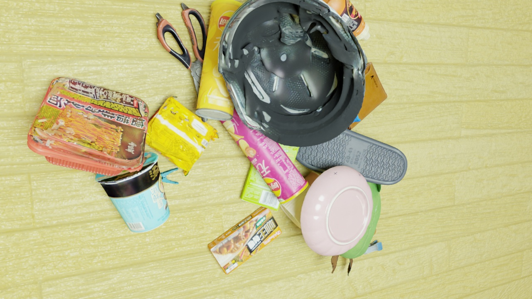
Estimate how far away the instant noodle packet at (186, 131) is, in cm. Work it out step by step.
Edges: (152, 115), (201, 155)
True size across the view ≈ 12.0 cm
Size in pixels = √((201 − 152)² + (155 − 115)²) = 63 px
Focal length ≈ 380 px
Depth = focal length × true size / size in pixels = 380 × 12.0 / 63 = 72.4 cm
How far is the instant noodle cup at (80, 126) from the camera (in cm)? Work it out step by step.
Edges: (31, 125), (144, 157)
True size across the view ≈ 19.3 cm
Size in pixels = √((144 − 31)² + (157 − 125)²) = 117 px
Depth = focal length × true size / size in pixels = 380 × 19.3 / 117 = 62.7 cm
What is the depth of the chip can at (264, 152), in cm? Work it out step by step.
Edges: (234, 111), (297, 196)
True size across the view ≈ 21.1 cm
Size in pixels = √((297 − 234)² + (196 − 111)²) = 106 px
Depth = focal length × true size / size in pixels = 380 × 21.1 / 106 = 75.6 cm
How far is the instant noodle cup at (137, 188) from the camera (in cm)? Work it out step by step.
Edges: (126, 172), (152, 229)
True size across the view ≈ 11.4 cm
Size in pixels = √((152 − 126)² + (229 − 172)²) = 63 px
Depth = focal length × true size / size in pixels = 380 × 11.4 / 63 = 68.8 cm
